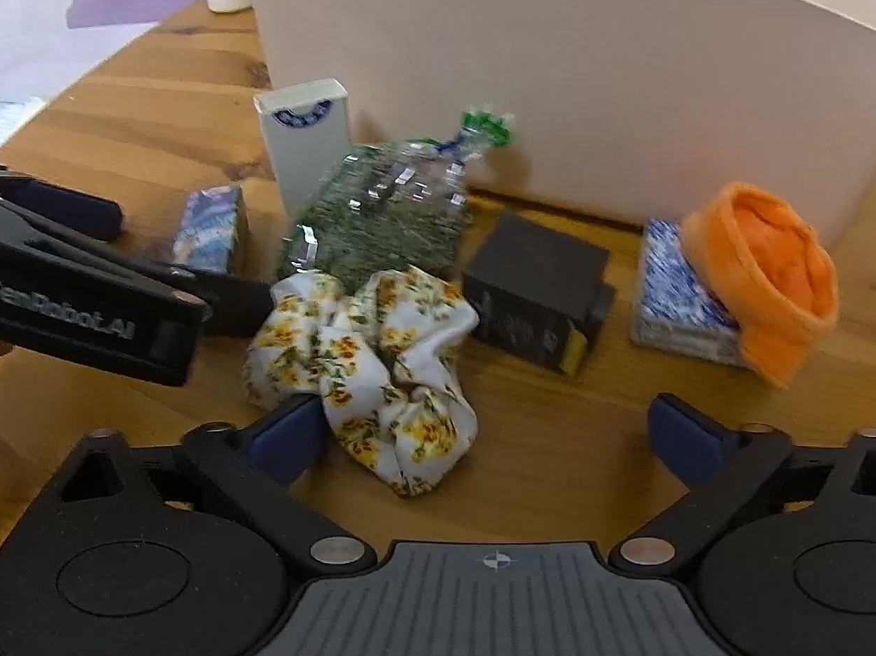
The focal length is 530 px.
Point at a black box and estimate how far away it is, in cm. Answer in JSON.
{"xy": [535, 290], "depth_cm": 15.6}
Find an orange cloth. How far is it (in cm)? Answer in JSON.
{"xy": [767, 269], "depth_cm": 15.5}
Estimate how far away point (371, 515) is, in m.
0.136
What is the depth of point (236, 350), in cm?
16.8
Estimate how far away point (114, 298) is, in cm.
8.7
